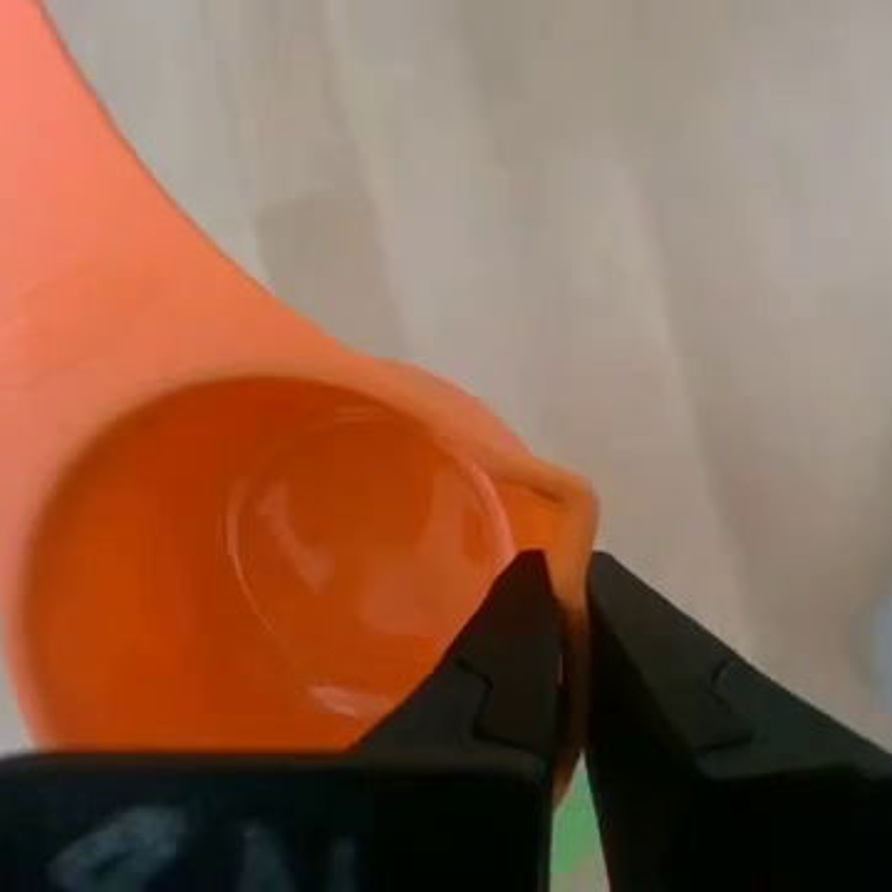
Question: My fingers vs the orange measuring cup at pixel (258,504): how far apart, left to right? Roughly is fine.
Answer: Best guess: 5cm left.

